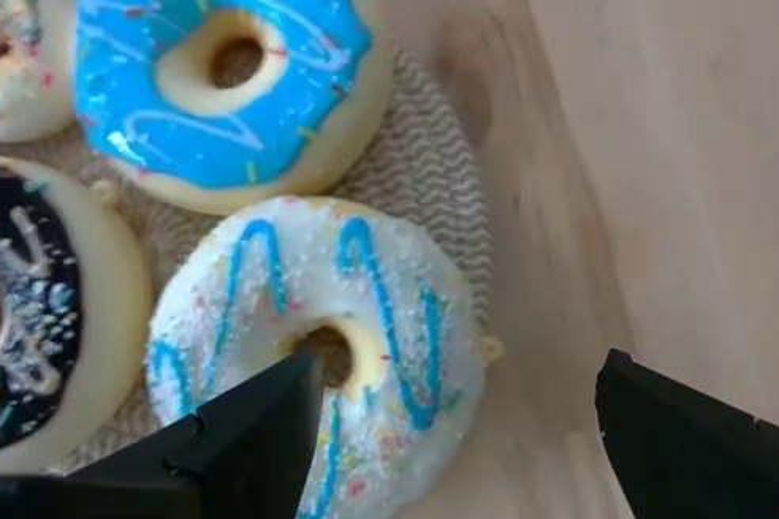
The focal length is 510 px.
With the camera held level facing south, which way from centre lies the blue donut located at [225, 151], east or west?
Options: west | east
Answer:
east
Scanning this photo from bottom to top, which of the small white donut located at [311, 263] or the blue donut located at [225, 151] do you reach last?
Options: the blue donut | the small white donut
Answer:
the blue donut
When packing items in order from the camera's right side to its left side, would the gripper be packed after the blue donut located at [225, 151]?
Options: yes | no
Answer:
no
